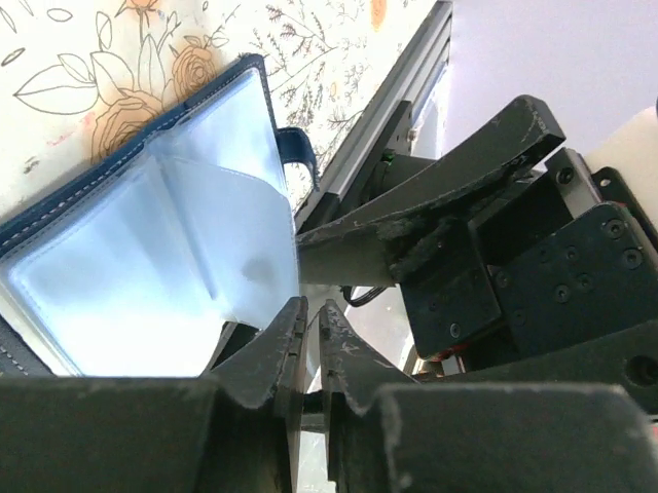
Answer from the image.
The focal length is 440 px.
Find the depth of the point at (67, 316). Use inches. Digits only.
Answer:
5.1
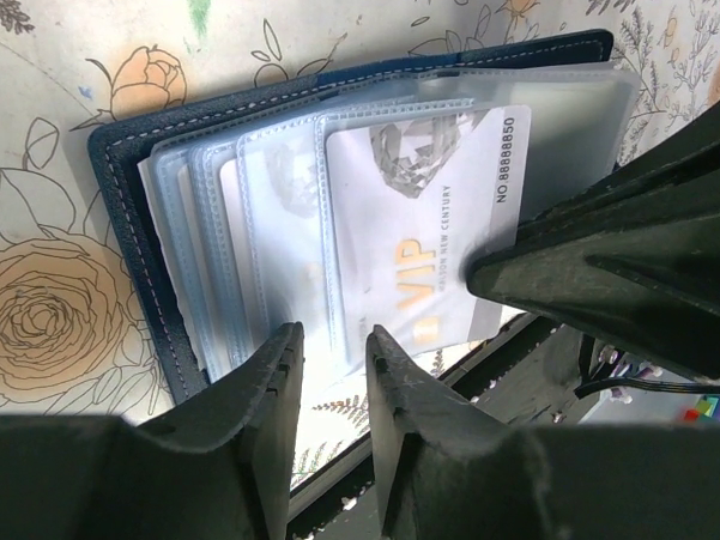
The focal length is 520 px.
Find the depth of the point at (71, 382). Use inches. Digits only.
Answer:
4.9
